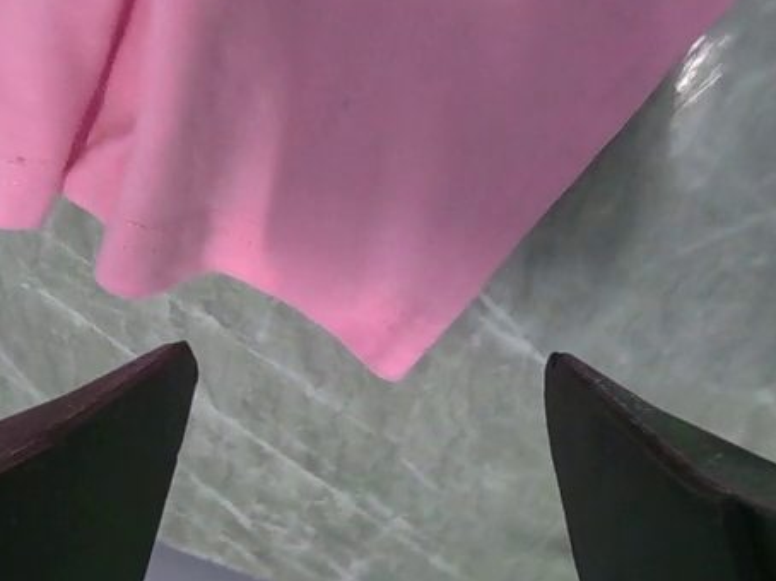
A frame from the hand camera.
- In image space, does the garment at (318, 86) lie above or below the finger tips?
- In the photo, the garment at (318, 86) is above the finger tips.
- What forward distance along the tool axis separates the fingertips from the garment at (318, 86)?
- It's 4.9 centimeters.
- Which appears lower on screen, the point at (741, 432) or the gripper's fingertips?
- In the shot, the point at (741, 432) appears lower than the gripper's fingertips.
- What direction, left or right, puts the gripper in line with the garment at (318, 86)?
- Left, no doubt.
